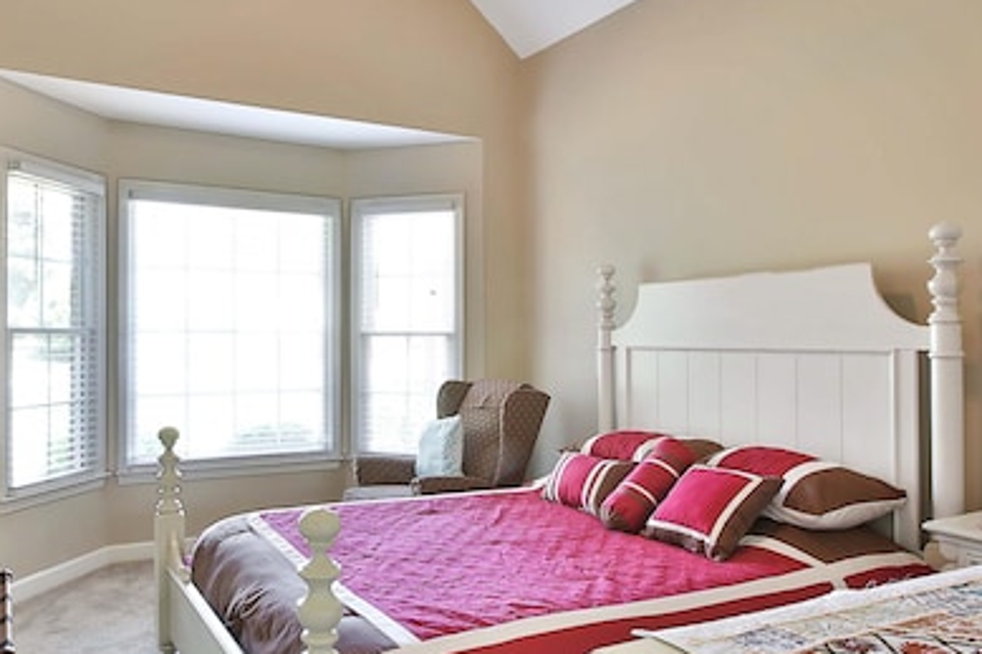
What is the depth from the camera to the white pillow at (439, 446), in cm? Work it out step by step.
Edges: (439, 418), (439, 478)
Real size across the view ≈ 31.3 cm
Size in pixels = 478 − 418 = 60 px
Focal length ≈ 770 px
Depth = focal length × real size ÷ size in pixels = 770 × 31.3 ÷ 60 = 401.7 cm
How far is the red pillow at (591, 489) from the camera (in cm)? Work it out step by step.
Edges: (541, 493), (632, 463)
Real size across the view ≈ 37.5 cm
Size in pixels = √((632 − 541)² + (493 − 463)²) = 96 px
Depth = focal length × real size ÷ size in pixels = 770 × 37.5 ÷ 96 = 300.8 cm
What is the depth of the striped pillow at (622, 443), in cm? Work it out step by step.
Edges: (588, 439), (665, 438)
Real size across the view ≈ 33.2 cm
Size in pixels = √((665 − 588)² + (439 − 438)²) = 77 px
Depth = focal length × real size ÷ size in pixels = 770 × 33.2 ÷ 77 = 332.0 cm
